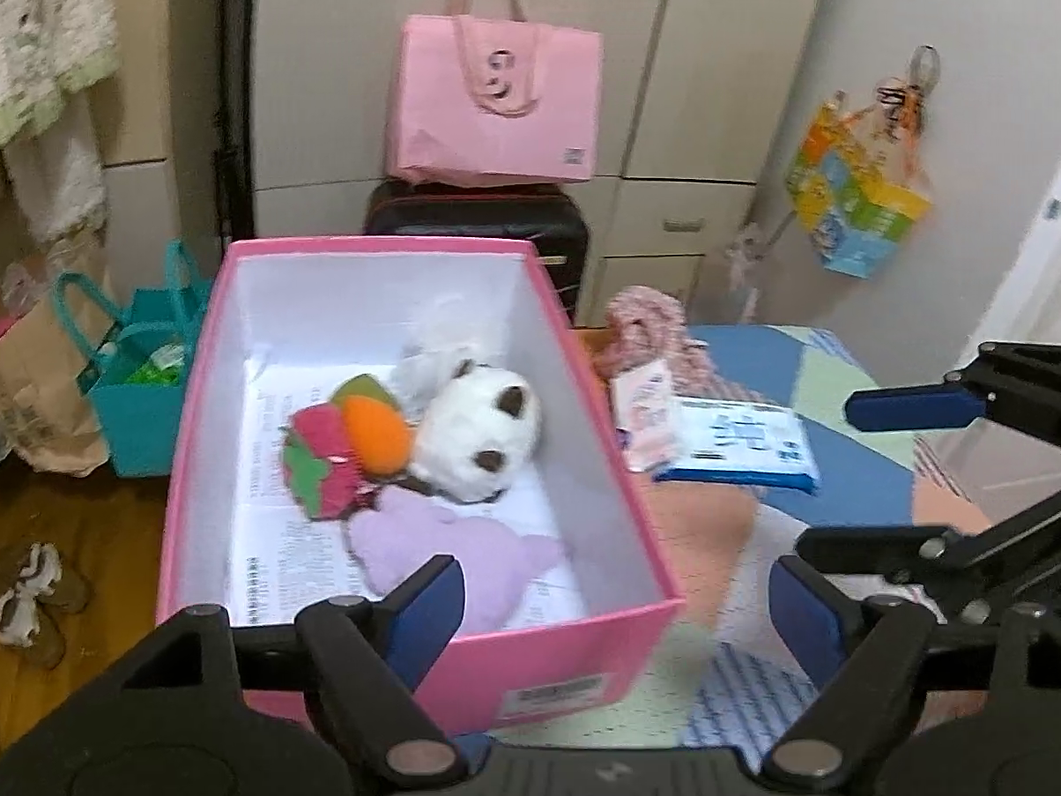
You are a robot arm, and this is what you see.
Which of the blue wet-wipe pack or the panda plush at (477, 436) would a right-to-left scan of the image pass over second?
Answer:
the panda plush
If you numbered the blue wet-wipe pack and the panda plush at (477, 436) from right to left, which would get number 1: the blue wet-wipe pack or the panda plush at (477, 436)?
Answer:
the blue wet-wipe pack
